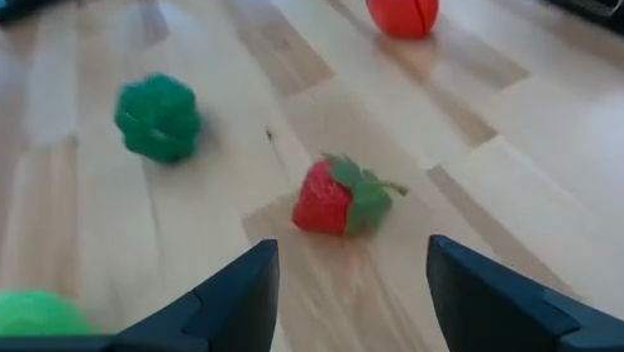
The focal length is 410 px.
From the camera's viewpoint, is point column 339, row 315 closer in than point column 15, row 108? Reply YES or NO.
YES
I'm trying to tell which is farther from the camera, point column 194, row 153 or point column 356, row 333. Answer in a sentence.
Point column 194, row 153 is deeper.
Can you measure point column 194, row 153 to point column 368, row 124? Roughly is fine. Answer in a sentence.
That's roughly 11 cm.
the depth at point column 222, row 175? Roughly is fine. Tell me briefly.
23 cm or so.
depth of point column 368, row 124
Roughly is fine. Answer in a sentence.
Its depth is about 23 cm.
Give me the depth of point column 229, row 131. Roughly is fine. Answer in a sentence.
It's about 26 cm away.
